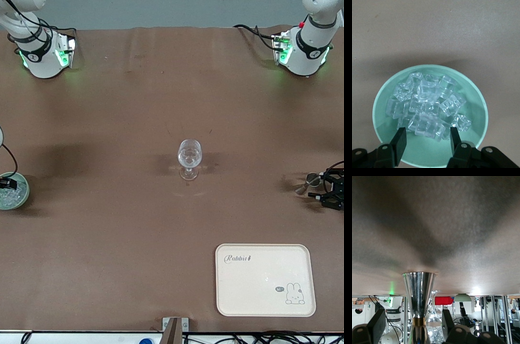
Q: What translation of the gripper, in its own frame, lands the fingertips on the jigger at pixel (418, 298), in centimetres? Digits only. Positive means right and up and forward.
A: 0.7, 2.8, -0.6
